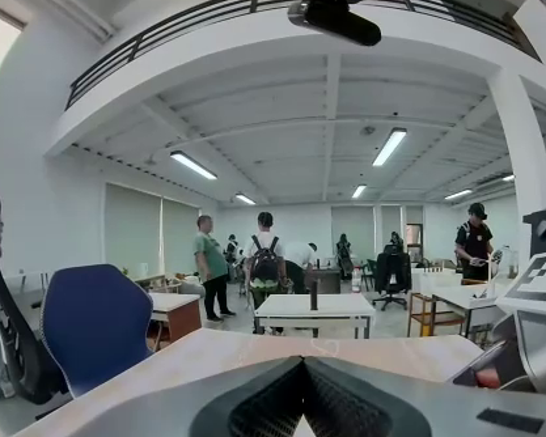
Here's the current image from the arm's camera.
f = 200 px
From the camera's viewpoint, the closer of pixel [255, 161] and pixel [368, 124] is pixel [368, 124].
From where the picture was taken, pixel [407, 156] is about 10.7ft away.
Pixel [405, 126] is at a depth of 7.9ft.
The distance between the lens and pixel [275, 118] is 8.5ft.
The camera's distance to pixel [441, 122] comes out to 7.0ft.
The camera is separated from pixel [157, 289] by 11.1ft.
Going straight from pixel [368, 124] to pixel [441, 122] covers 3.5ft.
The distance of pixel [405, 126] from pixel [157, 289] is about 16.1ft.
